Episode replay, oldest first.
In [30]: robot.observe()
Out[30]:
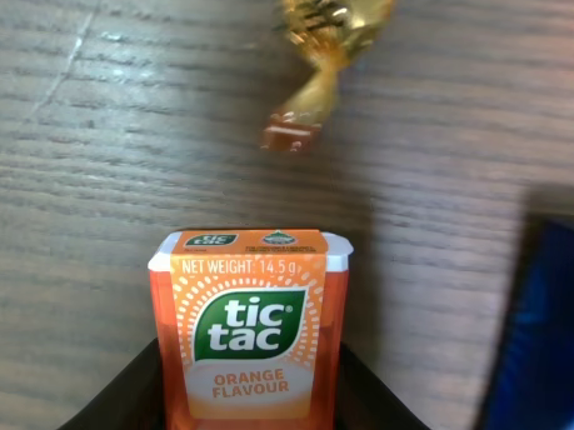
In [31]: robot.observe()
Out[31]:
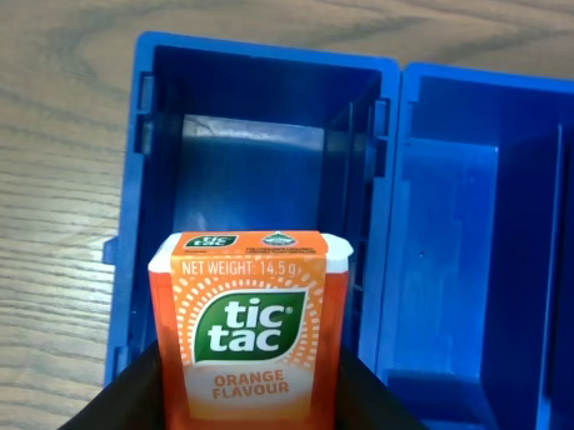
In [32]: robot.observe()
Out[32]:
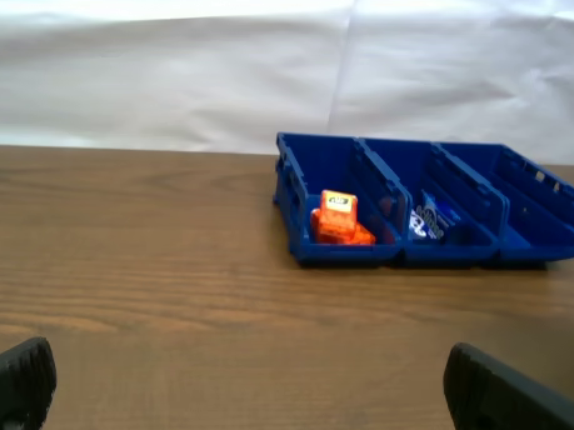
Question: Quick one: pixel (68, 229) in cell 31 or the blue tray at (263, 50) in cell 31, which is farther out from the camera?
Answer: pixel (68, 229) in cell 31

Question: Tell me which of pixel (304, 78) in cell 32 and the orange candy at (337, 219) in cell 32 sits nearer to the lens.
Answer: orange candy at (337, 219) in cell 32

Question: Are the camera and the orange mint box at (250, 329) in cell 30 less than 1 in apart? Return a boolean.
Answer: false

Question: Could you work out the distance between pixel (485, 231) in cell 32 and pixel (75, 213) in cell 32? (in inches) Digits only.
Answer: 16.8

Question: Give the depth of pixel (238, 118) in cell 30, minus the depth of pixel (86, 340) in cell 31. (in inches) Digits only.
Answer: -5.1

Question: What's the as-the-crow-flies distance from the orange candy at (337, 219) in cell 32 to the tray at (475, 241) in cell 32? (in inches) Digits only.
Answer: 5.8

